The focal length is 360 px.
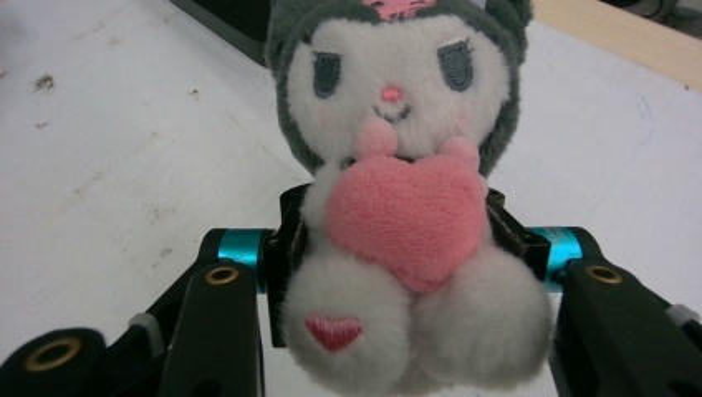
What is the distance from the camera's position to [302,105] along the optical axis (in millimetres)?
72

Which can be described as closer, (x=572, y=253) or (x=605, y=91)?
(x=572, y=253)

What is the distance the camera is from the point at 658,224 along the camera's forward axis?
0.216 m

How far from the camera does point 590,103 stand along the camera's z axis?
262 mm

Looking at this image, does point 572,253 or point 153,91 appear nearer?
point 572,253

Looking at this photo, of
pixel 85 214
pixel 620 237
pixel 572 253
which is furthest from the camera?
pixel 85 214

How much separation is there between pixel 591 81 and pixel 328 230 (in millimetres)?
296

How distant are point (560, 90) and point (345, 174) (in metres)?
0.274

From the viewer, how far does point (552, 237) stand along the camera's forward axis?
0.273ft

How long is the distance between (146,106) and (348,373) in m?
0.322

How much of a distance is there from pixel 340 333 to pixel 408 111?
0.040m

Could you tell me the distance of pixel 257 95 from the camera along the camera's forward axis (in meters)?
0.299

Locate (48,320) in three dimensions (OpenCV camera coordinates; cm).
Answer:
(-19.3, 7.8, 22.8)

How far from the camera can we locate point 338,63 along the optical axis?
2.69 inches

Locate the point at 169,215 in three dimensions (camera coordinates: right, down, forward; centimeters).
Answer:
(-12.8, 1.3, 25.4)

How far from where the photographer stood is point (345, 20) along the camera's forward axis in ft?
0.228

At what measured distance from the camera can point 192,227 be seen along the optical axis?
0.814 ft
